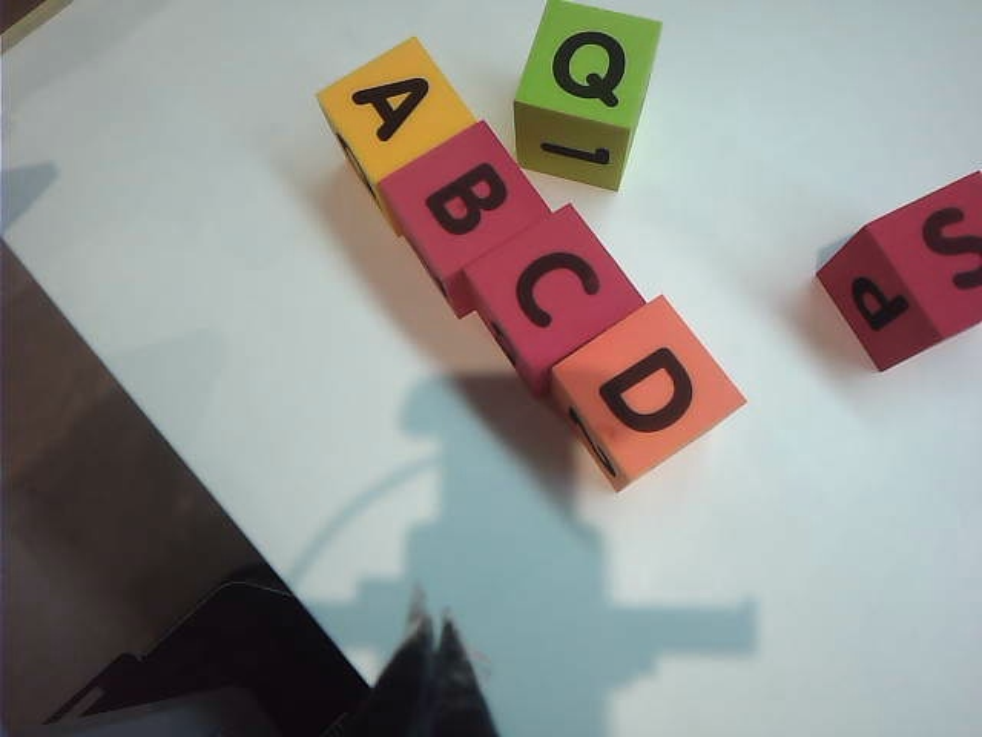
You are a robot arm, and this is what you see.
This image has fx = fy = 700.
Q1. My fingers need to get to the yellow-orange block seen at [395, 111]. Left or right, up or down, forward or back, by how much each? Answer in centimetres.
A1. 3.9 cm to the left, 2.1 cm up and 23.4 cm forward

Q2. State whether the orange block seen at [648, 386] appears left or right of the gripper.
A2. right

Q3. Does the lime green block seen at [589, 88] sit on the left-hand side of the gripper in this picture? Return a boolean.
A3. false

Q4. Should the arm shift up or down, in the image from its camera, to be aimed at the lime green block seen at [589, 88]?
A4. up

Q5. Is the spare pink-red block seen at [909, 269] located at the right of the gripper, in this picture? Return a boolean.
A5. true

Q6. Going 20 cm along the direction the fingers point: short of the orange block seen at [648, 386] still? Return a boolean.
A6. false

Q7. Ignoring left-right and up-down, how far ahead of the fingers along the tool axis is the lime green block seen at [589, 88]? Answer in centimetres.
A7. 23.7 cm

